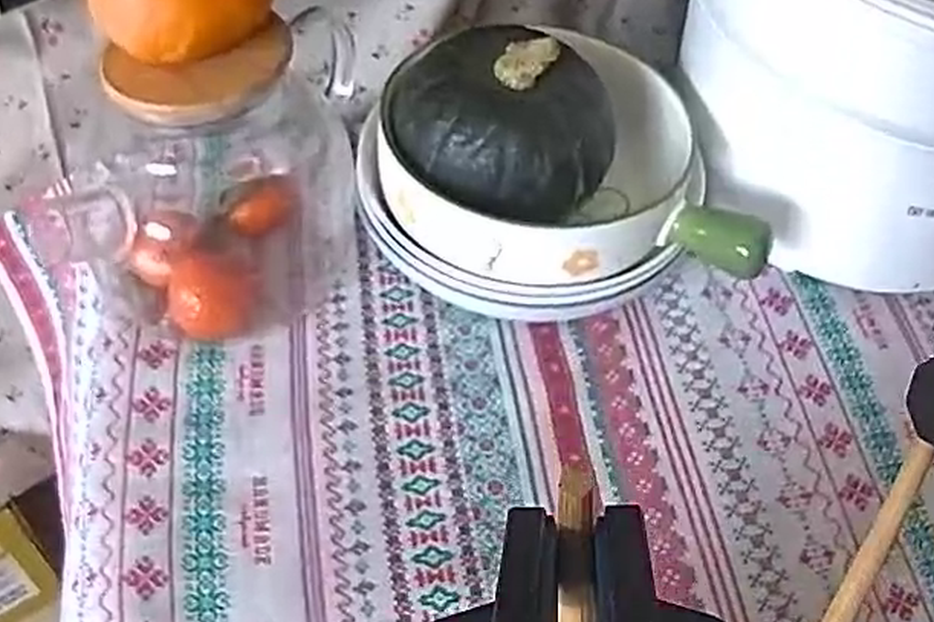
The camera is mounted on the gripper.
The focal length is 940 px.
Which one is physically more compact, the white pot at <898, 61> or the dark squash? dark squash
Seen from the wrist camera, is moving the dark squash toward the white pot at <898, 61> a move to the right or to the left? right
